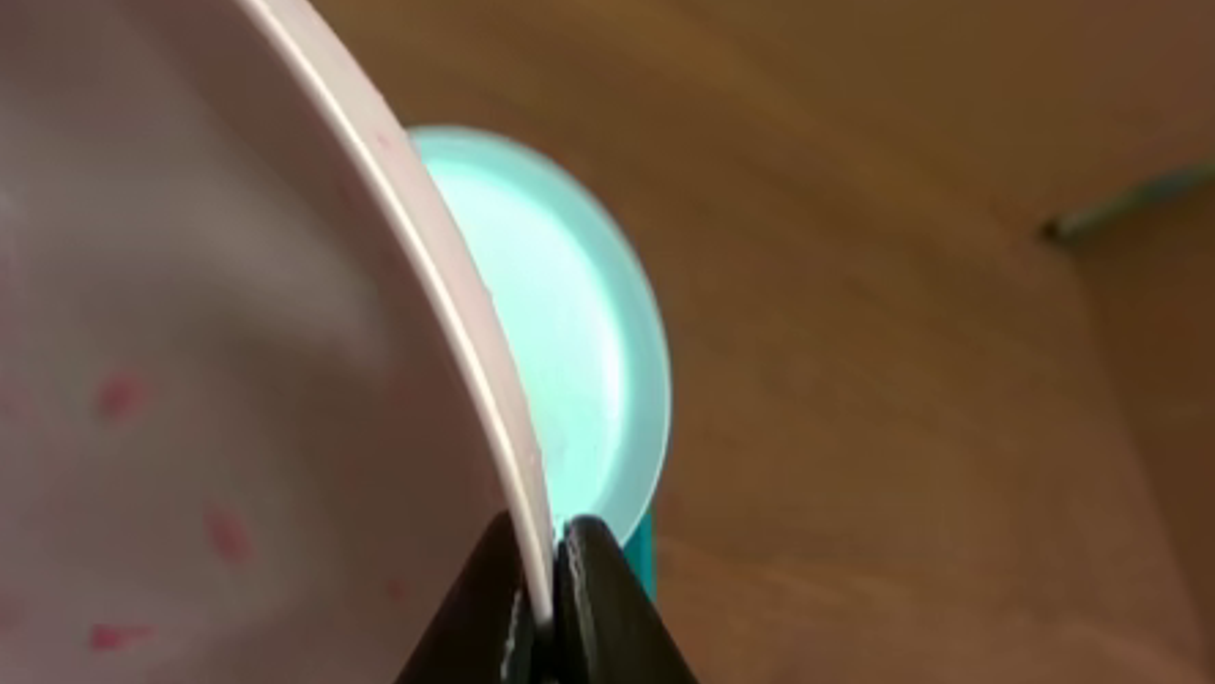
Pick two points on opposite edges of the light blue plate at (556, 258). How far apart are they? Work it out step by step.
Physical size ≈ 17.0 cm
Edge pixels: (504, 141), (642, 513)
Size in pixels = sqrt((642 - 504)^2 + (513 - 141)^2) = 397 px
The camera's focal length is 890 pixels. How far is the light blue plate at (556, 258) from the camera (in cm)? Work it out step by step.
Distance = focal length * physical size / size in pixels = 890 * 17.0 / 397 = 38.1 cm
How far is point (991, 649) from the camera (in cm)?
53.5
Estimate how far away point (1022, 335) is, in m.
0.782
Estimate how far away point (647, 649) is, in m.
0.063
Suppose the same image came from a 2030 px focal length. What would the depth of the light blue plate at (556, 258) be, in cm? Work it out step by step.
Distance = focal length * physical size / size in pixels = 2030 * 17.0 / 397 = 86.9 cm
